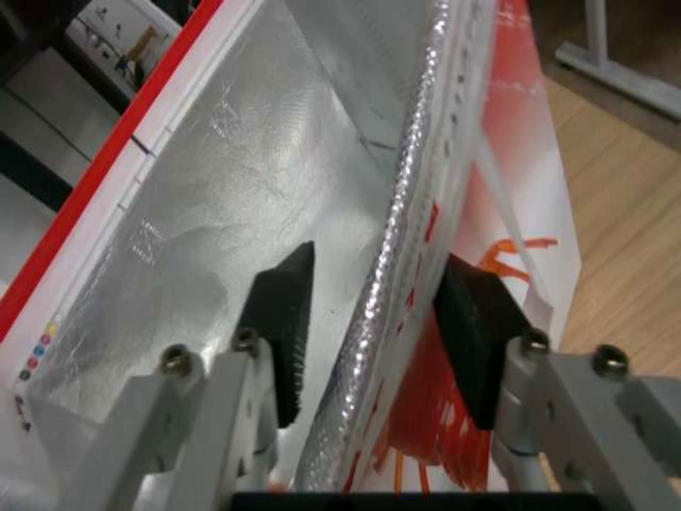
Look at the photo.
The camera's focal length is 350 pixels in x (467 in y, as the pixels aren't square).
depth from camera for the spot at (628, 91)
around 105.4 cm
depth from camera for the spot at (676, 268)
around 24.9 cm
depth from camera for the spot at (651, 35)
around 110.2 cm
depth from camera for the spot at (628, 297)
around 26.0 cm
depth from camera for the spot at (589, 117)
around 34.2 cm
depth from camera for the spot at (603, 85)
around 112.1 cm
